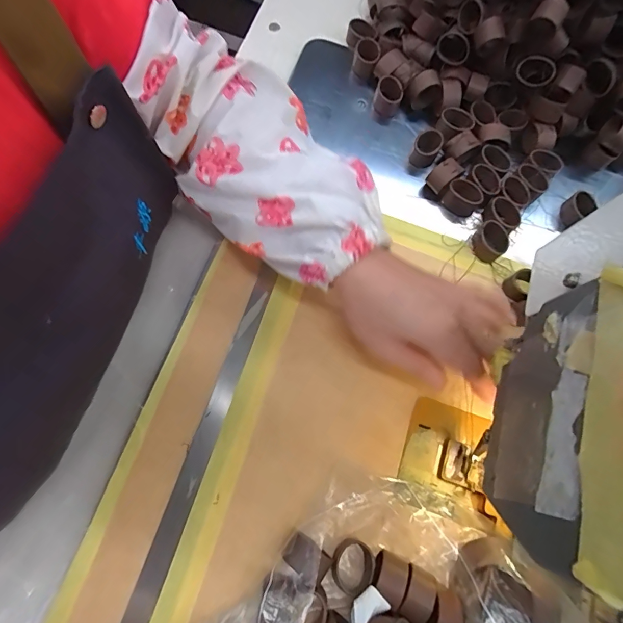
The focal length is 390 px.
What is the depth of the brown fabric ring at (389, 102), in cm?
38.1
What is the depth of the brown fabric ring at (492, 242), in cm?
34.6
